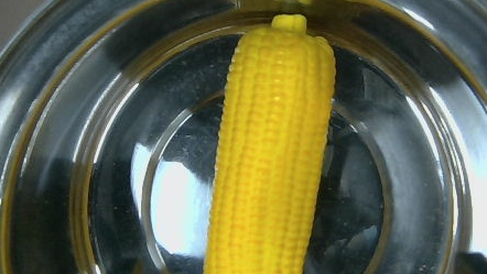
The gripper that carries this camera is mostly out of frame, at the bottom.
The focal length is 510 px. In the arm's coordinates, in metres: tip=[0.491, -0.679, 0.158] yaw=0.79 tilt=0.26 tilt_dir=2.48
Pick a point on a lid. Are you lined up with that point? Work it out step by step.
Lid: pixel (79, 170)
Going straight down, the gripper lands at: (291, 236)
Gap right in the picture ≈ -0.101 m
Gap up in the picture ≈ 0.031 m
Picture right, in the arm's axes = (cos(yaw), sin(yaw)) = (cos(0.79), sin(0.79)) = (0.704, 0.710)
Picture up, in the arm's axes = (-sin(yaw), cos(yaw)) = (-0.710, 0.704)
Move = gap right · picture right + gap up · picture up = -0.101 · (0.704, 0.710) + 0.031 · (-0.710, 0.704) = (-0.093, -0.050) m
Target = tip + move = (0.491, -0.679) + (-0.093, -0.050) = (0.398, -0.729) m
Length of the move = √((-0.093)² + (-0.050)²) = 0.106 m
Lined up (within 0.02 m)? 0.106 ≥ 0.02, so no
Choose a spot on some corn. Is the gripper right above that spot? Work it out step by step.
Corn: pixel (282, 67)
Going straight down, the gripper lands at: (291, 236)
Gap right in the picture ≈ -0.002 m
Gap up in the picture ≈ 0.073 m
Picture right, in the arm's axes = (cos(yaw), sin(yaw)) = (cos(0.79), sin(0.79)) = (0.704, 0.710)
Picture up, in the arm's axes = (-sin(yaw), cos(yaw)) = (-0.710, 0.704)
Move = gap right · picture right + gap up · picture up = -0.002 · (0.704, 0.710) + 0.073 · (-0.710, 0.704) = (-0.053, 0.050) m
Target = tip + move = (0.491, -0.679) + (-0.053, 0.050) = (0.438, -0.629) m
Length of the move = √((-0.053)² + 0.050²) = 0.073 m
Lined up (within 0.02 m)? 0.073 ≥ 0.02, so no
